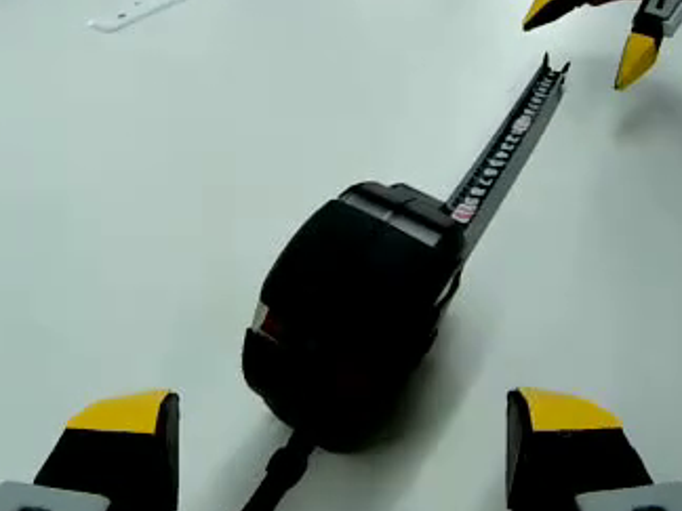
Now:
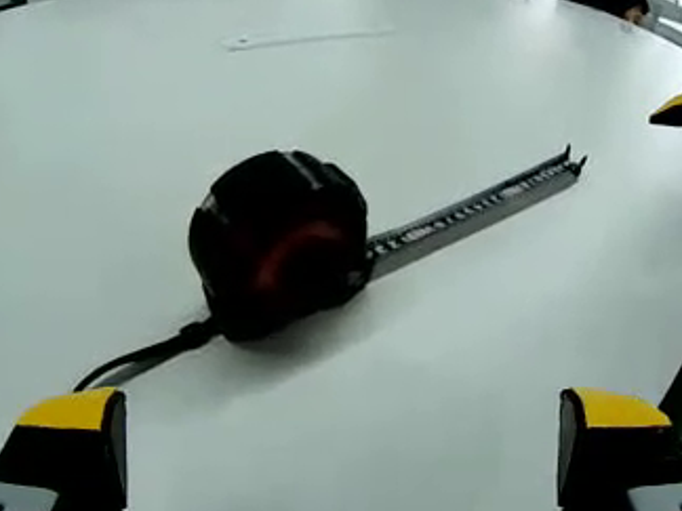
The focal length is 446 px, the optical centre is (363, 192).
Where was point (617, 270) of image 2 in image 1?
[643, 182]
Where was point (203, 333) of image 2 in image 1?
[298, 459]
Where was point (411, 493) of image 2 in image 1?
hidden
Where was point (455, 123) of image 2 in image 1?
[408, 51]
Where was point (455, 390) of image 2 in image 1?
[586, 383]
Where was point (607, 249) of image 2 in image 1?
[624, 161]
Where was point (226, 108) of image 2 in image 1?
[138, 110]
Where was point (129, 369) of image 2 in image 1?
out of view
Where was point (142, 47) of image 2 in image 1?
[4, 63]
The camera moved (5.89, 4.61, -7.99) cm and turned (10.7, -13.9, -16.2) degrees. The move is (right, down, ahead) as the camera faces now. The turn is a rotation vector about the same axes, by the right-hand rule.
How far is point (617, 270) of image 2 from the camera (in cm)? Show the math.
Match in image 1: (643, 182)
Lens distortion: too large to triangulate
Estimated depth ~ 29.2 cm
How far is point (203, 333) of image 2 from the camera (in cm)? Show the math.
Match in image 1: (298, 459)
Lens distortion: too large to triangulate
Estimated depth ~ 20.5 cm
